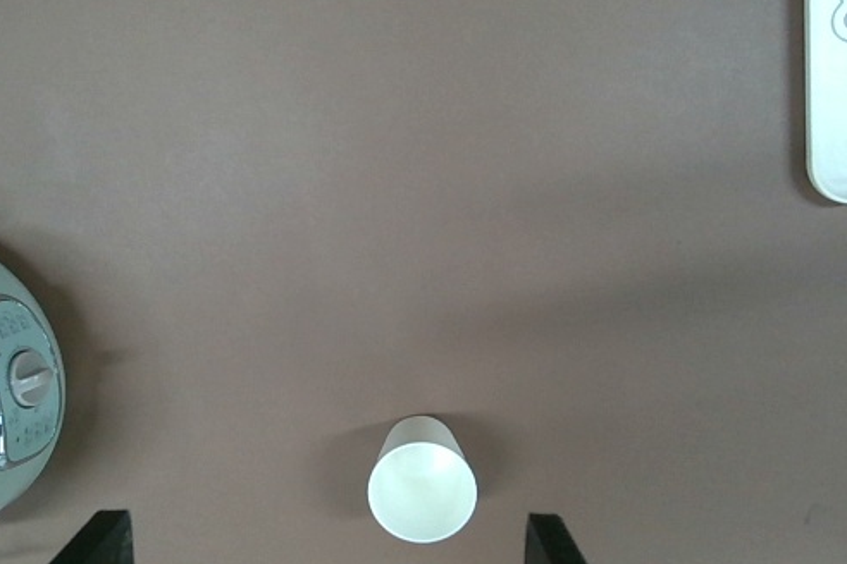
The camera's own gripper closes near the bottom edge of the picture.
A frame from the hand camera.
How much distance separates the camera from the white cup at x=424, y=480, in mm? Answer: roughly 467 millimeters
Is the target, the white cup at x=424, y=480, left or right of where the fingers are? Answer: right
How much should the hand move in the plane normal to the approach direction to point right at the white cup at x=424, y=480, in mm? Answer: right 47 millimeters, down 92 millimeters
